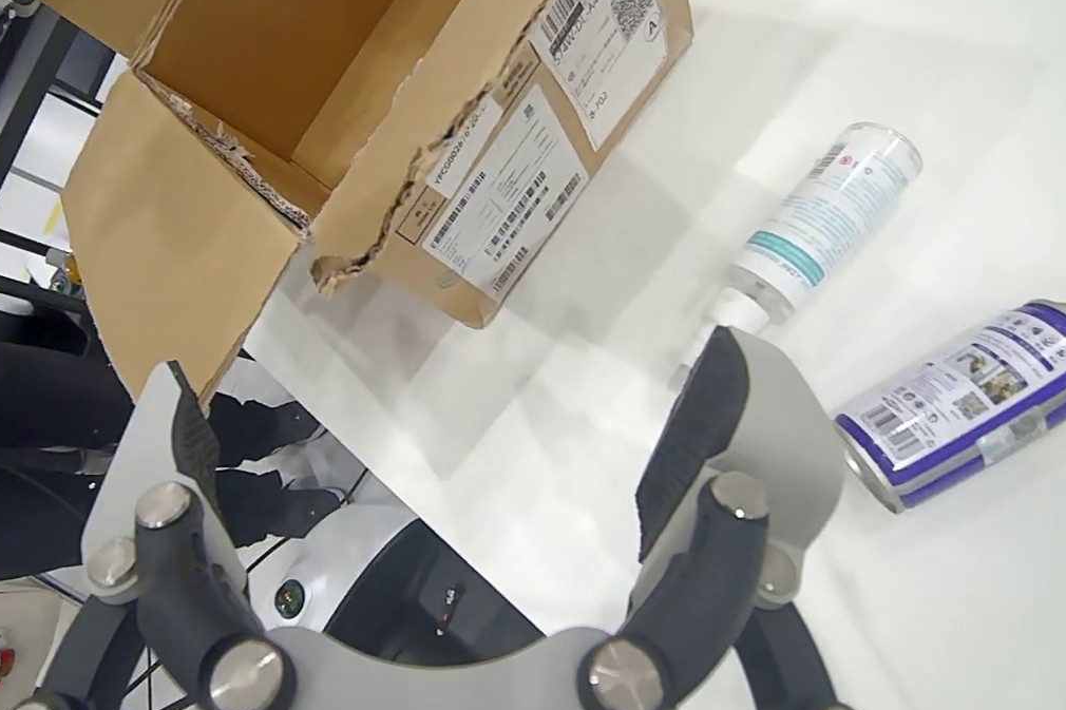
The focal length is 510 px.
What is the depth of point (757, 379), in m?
0.080
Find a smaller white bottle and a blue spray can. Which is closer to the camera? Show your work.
Smaller white bottle: at (820, 217), depth: about 23.4 cm
Blue spray can: at (976, 402), depth: about 18.6 cm
Comparison: 18.6 < 23.4
Closer to the camera: blue spray can
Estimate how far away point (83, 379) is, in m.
0.858
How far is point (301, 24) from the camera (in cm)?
45.2
